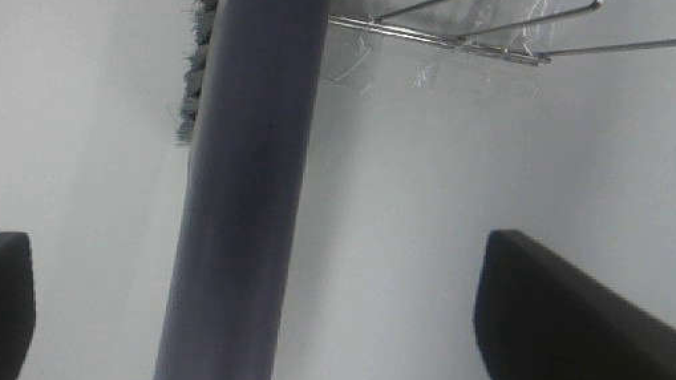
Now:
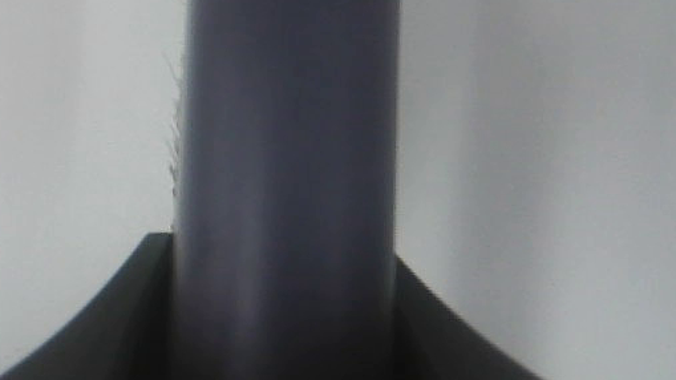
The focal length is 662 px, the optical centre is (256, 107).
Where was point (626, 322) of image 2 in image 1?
out of view
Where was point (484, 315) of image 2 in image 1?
out of view
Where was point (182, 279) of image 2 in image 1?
on the gripper
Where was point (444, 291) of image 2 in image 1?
out of view
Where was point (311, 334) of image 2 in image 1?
moved
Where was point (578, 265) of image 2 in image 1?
out of view
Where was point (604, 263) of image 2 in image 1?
out of view
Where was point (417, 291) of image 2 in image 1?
on the gripper
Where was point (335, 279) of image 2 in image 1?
on the gripper
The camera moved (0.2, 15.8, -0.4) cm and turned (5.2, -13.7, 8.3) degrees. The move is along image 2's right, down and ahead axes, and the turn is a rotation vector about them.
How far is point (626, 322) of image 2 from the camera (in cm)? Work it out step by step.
Match in image 1: out of view, so can't triangulate
Depth ≈ 26.6 cm
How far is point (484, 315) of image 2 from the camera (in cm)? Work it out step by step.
Match in image 1: out of view, so can't triangulate
Depth ≈ 27.4 cm
